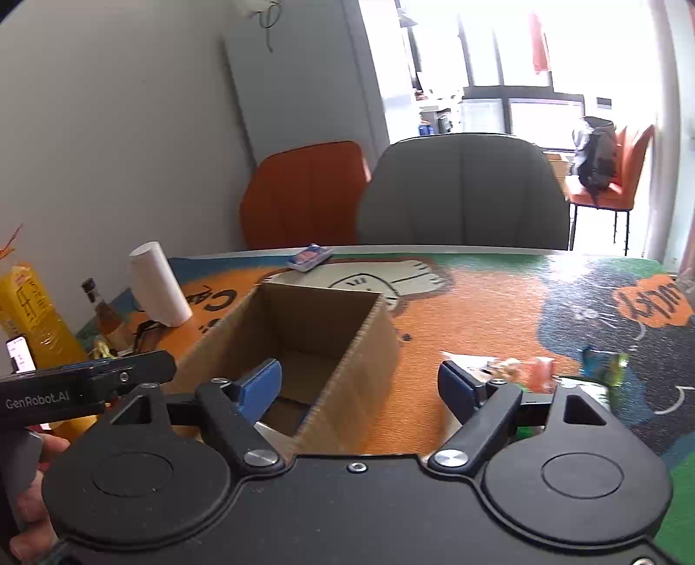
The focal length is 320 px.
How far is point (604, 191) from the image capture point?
1.38 meters

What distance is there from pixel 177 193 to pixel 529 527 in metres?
1.08

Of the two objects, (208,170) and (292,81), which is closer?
(292,81)

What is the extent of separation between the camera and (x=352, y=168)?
2.930ft

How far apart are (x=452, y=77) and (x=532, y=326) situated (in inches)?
121.17

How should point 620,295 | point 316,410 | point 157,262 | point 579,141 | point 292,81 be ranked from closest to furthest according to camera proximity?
point 316,410 < point 620,295 < point 157,262 < point 292,81 < point 579,141

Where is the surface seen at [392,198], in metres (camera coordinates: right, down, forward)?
(0.081, -0.202, 0.718)

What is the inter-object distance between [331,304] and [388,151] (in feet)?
1.71

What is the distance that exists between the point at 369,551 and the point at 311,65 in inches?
43.58

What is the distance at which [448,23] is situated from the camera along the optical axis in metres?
2.22

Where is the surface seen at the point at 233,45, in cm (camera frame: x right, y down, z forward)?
(-44.3, -86.6, 85.6)

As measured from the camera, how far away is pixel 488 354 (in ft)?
1.10

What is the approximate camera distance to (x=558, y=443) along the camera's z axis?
5.4cm

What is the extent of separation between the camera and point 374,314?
0.27 m

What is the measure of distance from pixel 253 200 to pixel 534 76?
288.8cm

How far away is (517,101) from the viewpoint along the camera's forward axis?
243.3cm

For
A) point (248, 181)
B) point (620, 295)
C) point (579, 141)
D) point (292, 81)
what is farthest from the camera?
point (579, 141)

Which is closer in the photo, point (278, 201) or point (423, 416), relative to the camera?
point (423, 416)

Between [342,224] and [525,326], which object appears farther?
[342,224]

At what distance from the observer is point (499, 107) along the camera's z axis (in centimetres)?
253.1

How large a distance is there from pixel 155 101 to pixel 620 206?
7.089 feet

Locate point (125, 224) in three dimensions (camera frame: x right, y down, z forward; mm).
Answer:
(-650, -177, 725)

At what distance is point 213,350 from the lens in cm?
30.5
